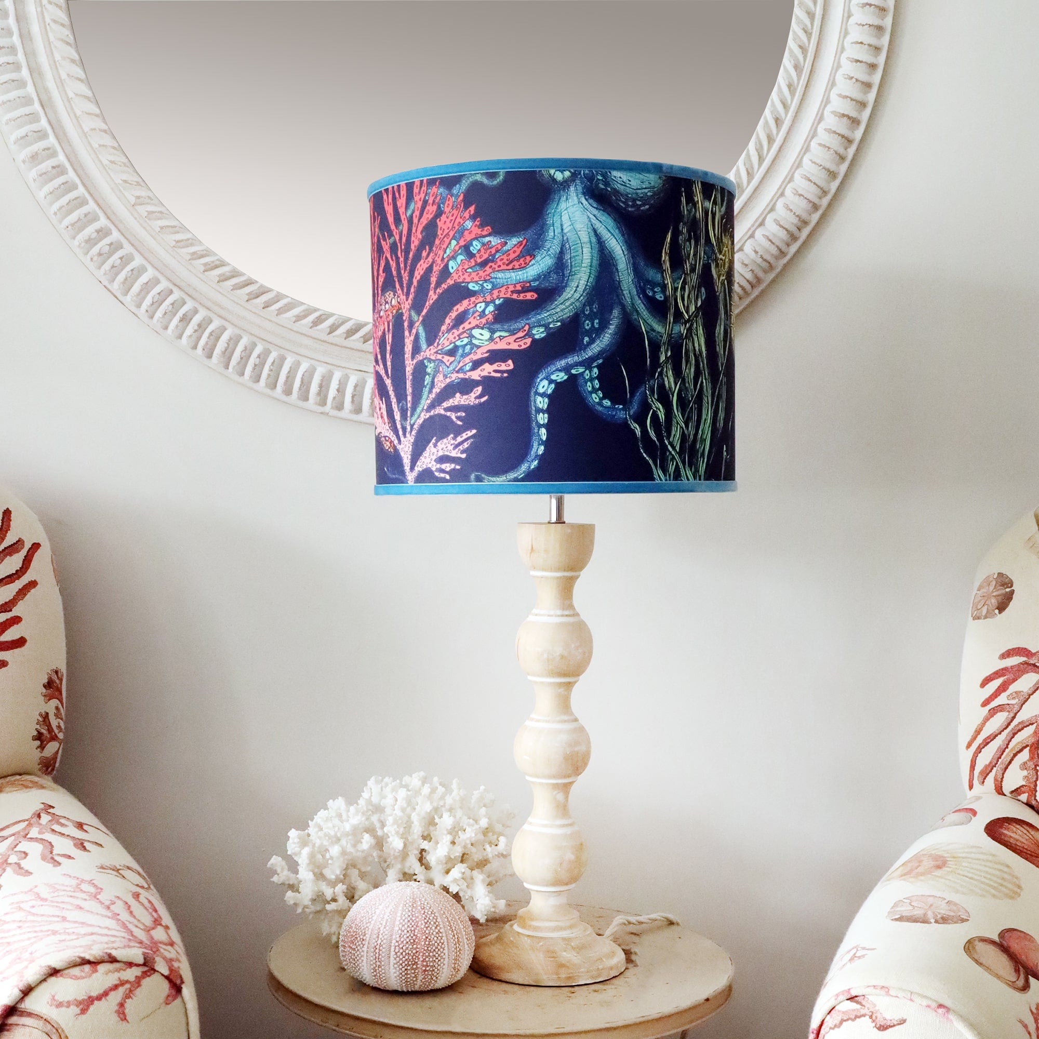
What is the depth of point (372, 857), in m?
1.103
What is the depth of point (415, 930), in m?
1.010
